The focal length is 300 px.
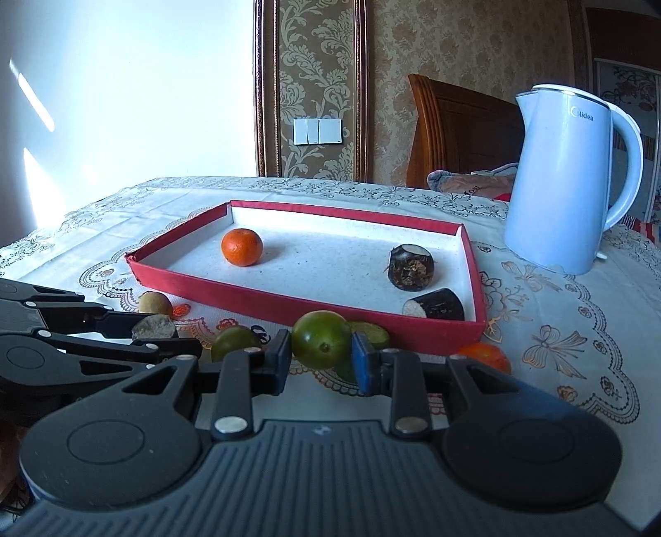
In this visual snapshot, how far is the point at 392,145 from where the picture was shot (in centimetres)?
119.4

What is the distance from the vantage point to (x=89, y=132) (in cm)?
75.7

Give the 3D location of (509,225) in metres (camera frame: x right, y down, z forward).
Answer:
(0.263, -0.050, 0.371)

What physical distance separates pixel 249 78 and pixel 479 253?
0.87 meters

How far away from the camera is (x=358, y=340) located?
0.12 m

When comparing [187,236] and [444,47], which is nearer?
[187,236]

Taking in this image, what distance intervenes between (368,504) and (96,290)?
353 millimetres

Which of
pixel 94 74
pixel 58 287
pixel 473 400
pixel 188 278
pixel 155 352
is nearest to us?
pixel 473 400

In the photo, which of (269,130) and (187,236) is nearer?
(187,236)

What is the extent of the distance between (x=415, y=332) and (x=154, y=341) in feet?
0.54

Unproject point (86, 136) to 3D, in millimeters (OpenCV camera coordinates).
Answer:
(-797, -424, 760)

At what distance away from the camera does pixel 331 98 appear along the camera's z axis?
3.183 feet

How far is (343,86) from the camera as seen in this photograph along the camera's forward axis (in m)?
0.97

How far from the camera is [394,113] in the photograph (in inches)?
44.80

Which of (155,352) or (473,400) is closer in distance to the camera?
(473,400)

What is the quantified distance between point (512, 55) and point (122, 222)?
6.709 ft

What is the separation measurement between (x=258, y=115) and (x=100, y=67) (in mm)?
615

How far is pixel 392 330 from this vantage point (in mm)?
201

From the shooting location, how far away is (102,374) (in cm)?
10.2

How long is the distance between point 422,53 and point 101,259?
1.38 metres

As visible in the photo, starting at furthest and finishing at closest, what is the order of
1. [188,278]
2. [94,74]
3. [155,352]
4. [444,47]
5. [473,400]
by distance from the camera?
[444,47] → [94,74] → [188,278] → [155,352] → [473,400]

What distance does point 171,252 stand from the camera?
1.079ft

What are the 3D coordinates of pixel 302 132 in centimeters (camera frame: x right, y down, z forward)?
(-6.2, -43.4, 98.1)
